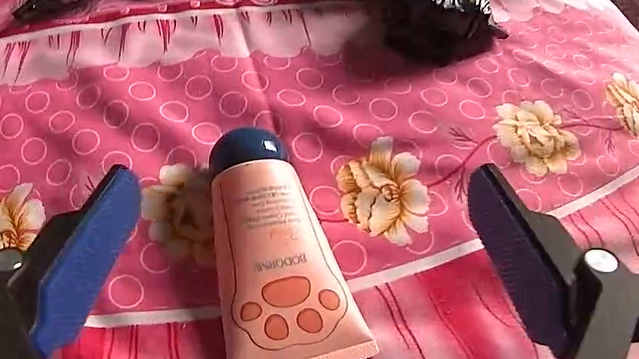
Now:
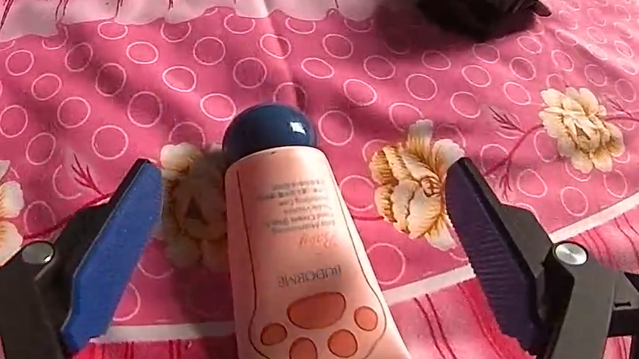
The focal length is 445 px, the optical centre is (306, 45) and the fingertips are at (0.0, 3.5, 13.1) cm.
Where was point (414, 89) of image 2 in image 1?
[376, 111]
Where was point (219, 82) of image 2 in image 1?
[208, 113]
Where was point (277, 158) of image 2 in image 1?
[251, 169]
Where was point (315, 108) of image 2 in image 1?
[289, 131]
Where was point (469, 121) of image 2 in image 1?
[426, 136]
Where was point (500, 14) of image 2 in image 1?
[455, 41]
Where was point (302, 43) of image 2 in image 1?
[278, 77]
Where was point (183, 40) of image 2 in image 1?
[176, 79]
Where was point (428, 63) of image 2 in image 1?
[390, 88]
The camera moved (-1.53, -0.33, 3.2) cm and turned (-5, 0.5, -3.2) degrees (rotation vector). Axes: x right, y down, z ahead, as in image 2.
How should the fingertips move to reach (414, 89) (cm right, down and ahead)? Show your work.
Match in image 1: (376, 111)
Lens distortion: small
Without the rotation = (376, 111) rotated by (5, -0.5, 3.2) degrees = (369, 75)
Shift in x = 369 - 414 = -45 px
Pixels from centre = 369 - 306 = 63 px
Depth = (focal length * move right - pixels from centre * move ahead) / shift = (445 * (-1.53) - 63 * 3.2) / (-45) = (-680.85 - 201.6) / (-45) = -882.45 / (-45) = 19.6 cm
Right of the camera: about 4.9 cm
Down from the camera: about 2.0 cm
Offset = (right, down, depth) - fingertips = (4.9, 2.0, 19.6) - (0.0, 3.5, 13.1) = (4.9, -1.5, 6.5) cm
Between the fingers? no
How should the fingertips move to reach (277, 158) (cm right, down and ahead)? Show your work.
Match in image 1: (251, 169)
Lens distortion: too large to triangulate
Depth by eye: about 13.2 cm
Right of the camera = (x - centre x) * depth / focal length = (277 - 306) * 13.2 / 445 = -0.9 cm
Down from the camera = (y - centre y) * depth / focal length = (158 - 45) * 13.2 / 445 = 3.4 cm
Offset = (right, down, depth) - fingertips = (-0.9, 3.4, 13.2) - (0.0, 3.5, 13.1) = (-0.9, -0.1, 0.1) cm
Between the fingers? yes
